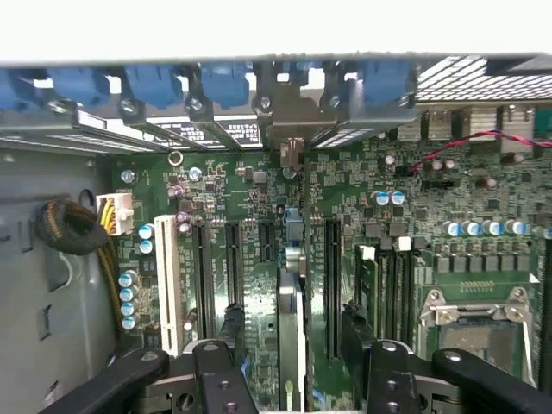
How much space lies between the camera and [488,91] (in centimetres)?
15.4

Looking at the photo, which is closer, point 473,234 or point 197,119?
point 197,119

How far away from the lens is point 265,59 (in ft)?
0.200

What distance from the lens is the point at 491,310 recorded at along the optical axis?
0.716 ft

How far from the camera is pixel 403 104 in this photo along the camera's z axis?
10.0cm

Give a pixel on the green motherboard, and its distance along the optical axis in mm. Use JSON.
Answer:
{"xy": [251, 215], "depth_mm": 213}

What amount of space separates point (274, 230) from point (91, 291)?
11.3cm

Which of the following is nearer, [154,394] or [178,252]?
[154,394]

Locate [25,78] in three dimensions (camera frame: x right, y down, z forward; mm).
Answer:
(-68, -36, 91)

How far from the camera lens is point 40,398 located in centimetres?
15.3

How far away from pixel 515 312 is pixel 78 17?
269 mm

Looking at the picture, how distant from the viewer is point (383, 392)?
7.9cm

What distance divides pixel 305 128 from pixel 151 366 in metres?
0.084

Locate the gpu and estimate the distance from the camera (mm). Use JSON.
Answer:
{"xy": [288, 297], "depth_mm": 152}

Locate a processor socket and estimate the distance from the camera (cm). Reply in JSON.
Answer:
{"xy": [471, 324], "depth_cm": 22.0}

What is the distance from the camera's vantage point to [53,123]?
0.100 m

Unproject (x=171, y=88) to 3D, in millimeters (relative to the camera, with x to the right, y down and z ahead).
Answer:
(-27, -32, 89)

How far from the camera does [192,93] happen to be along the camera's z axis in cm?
9.8

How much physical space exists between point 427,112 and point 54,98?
180mm

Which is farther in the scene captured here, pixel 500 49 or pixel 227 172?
pixel 227 172
